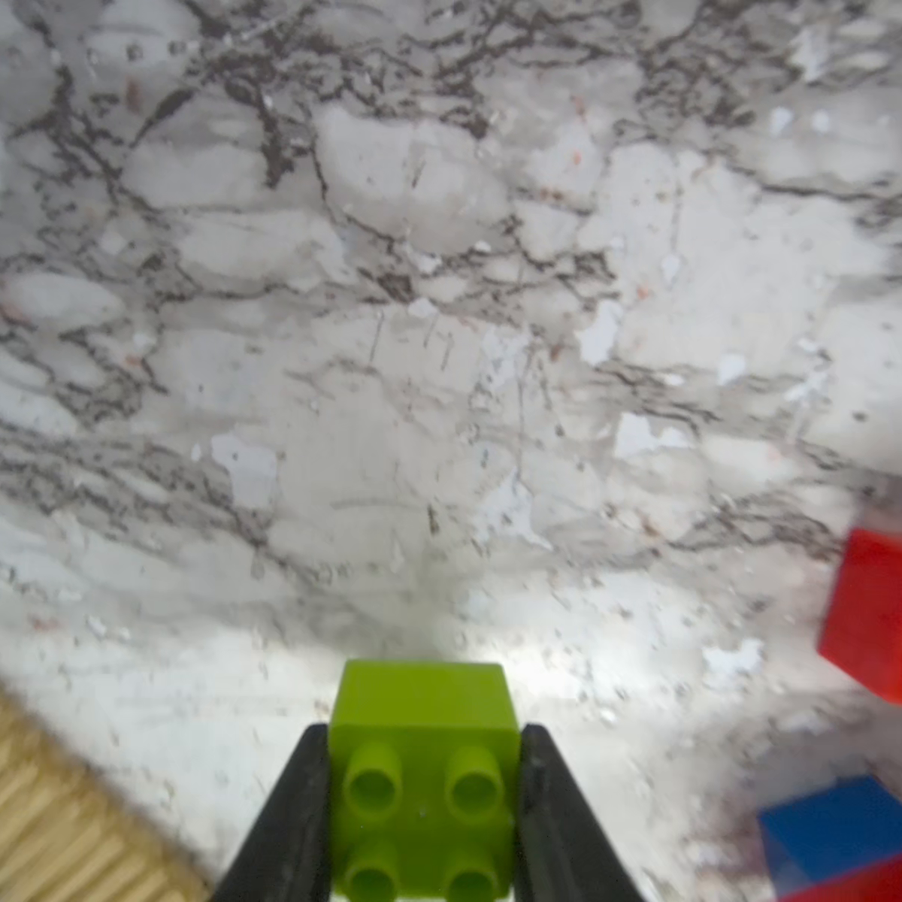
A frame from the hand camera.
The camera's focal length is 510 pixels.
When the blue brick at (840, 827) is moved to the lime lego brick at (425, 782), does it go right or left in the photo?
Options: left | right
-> left
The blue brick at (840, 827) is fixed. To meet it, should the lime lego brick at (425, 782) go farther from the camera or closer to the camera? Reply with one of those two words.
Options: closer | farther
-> farther
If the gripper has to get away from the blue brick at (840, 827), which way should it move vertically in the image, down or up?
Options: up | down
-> up
